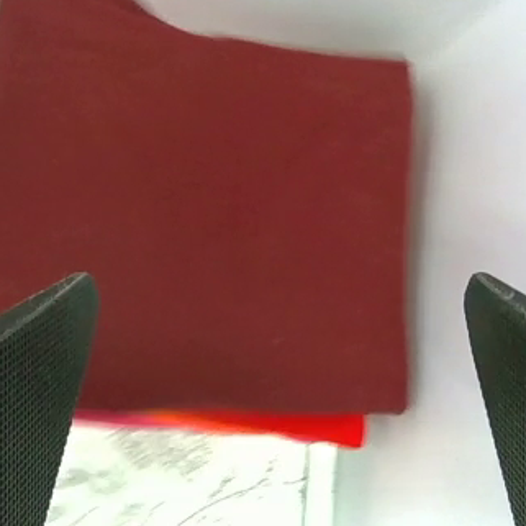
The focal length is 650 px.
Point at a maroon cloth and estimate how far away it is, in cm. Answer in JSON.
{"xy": [222, 177], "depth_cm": 34.4}
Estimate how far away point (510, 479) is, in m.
0.121
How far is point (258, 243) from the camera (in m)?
0.345
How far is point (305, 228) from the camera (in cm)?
35.6
